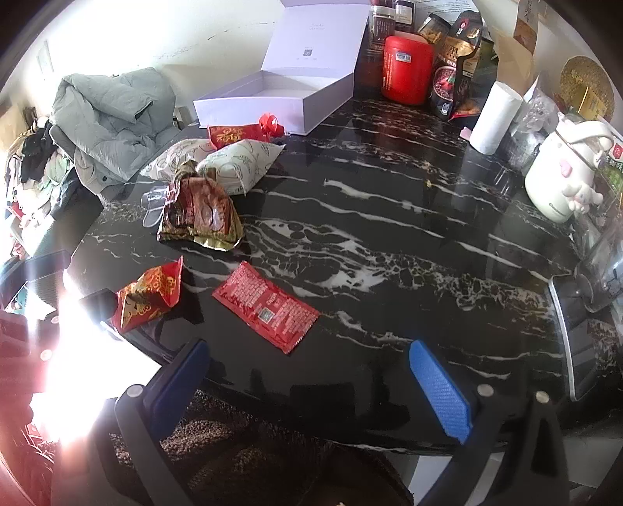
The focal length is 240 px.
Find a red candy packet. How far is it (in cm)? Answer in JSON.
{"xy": [271, 311], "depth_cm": 17.2}
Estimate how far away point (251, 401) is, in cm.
14.0
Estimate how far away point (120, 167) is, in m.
0.531
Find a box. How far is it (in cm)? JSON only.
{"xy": [303, 79], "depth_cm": 40.9}
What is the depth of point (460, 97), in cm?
30.7
